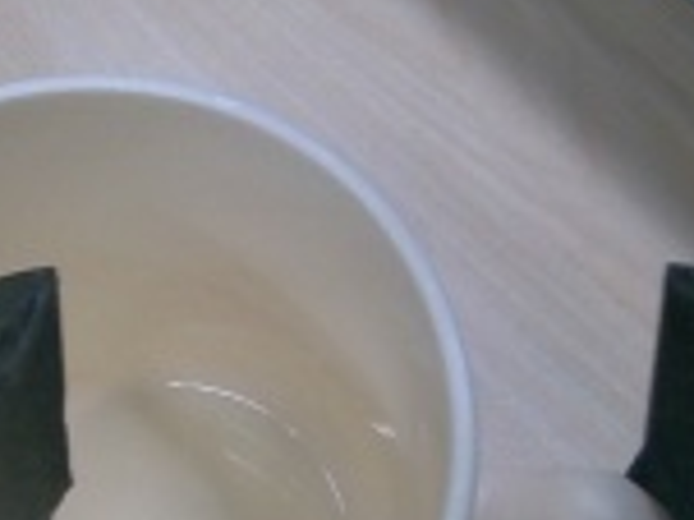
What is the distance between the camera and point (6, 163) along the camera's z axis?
11.8 cm

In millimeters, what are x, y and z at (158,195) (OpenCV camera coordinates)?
(-25, -8, 129)

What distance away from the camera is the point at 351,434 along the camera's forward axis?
18.6cm

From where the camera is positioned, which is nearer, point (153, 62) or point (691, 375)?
point (691, 375)

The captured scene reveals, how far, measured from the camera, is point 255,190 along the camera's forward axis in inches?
4.85

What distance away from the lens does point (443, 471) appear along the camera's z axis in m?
0.10

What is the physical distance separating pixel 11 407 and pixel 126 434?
0.352 ft

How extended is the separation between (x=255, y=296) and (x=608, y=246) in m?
0.09

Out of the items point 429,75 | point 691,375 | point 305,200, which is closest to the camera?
point 691,375

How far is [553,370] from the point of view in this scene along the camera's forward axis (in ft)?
0.64

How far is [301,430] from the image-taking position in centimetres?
18.9

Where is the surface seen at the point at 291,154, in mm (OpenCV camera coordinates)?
(-6, -12, 111)

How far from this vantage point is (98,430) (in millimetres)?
186

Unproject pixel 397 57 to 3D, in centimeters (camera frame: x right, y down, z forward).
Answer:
(1.1, -4.6, 22.8)

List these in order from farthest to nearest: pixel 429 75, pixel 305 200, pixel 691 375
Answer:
pixel 429 75
pixel 305 200
pixel 691 375

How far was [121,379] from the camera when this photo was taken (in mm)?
189

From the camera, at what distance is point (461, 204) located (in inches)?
8.31

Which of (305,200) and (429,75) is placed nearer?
(305,200)

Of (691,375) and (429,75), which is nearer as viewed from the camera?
(691,375)

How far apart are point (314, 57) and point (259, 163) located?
116 mm

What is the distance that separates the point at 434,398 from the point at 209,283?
5.9 centimetres

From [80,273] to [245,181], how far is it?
3.5 cm

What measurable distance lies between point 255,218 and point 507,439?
0.08 meters
